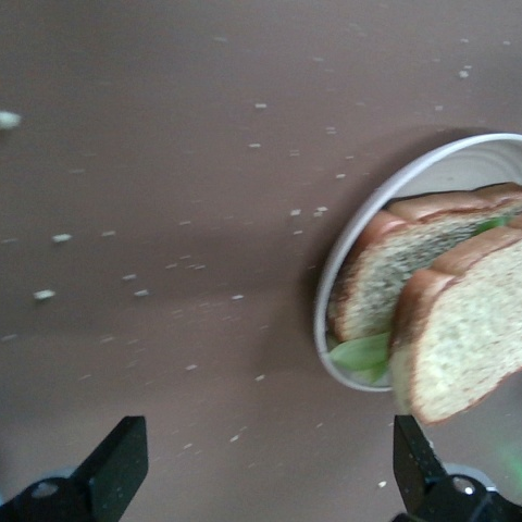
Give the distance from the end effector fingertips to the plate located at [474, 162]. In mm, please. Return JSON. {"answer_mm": 200}
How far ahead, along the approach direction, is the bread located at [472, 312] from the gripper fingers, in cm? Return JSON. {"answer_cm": 9.9}
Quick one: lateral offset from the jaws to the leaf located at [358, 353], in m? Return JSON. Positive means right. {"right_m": 0.050}
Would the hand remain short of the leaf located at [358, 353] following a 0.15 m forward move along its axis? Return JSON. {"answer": false}
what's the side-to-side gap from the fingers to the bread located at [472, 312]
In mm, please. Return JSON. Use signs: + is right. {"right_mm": 118}
